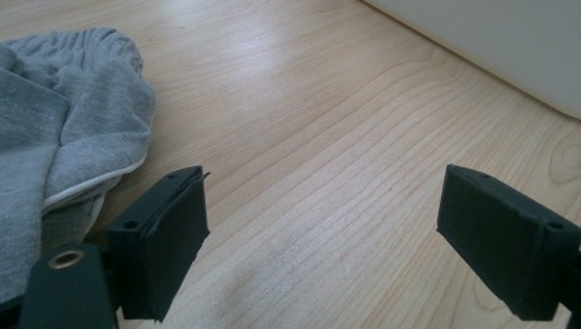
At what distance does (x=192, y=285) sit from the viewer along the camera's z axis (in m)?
0.14

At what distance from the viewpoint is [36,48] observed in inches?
6.11

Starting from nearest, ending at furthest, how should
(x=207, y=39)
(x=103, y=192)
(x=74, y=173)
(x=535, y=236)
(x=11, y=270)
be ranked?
1. (x=535, y=236)
2. (x=11, y=270)
3. (x=74, y=173)
4. (x=103, y=192)
5. (x=207, y=39)

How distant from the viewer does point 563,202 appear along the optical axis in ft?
0.56

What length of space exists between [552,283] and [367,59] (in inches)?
8.26

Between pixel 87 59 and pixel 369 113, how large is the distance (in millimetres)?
173

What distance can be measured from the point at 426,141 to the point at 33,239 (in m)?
0.20

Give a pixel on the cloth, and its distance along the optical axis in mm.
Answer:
[62, 137], 135 mm

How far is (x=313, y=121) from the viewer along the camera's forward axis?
19.9cm

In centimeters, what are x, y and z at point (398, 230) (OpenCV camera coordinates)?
(5.6, 3.5, 15.6)

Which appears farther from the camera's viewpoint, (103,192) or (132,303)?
(103,192)

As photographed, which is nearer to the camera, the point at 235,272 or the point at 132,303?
the point at 132,303

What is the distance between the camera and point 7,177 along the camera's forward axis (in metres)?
0.10

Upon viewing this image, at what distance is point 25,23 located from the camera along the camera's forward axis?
24.8cm

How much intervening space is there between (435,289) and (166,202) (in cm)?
12.8

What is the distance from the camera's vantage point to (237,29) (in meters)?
0.26

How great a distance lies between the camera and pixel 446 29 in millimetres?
249

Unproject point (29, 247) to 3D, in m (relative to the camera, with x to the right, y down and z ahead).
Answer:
(-0.080, 0.025, 0.090)
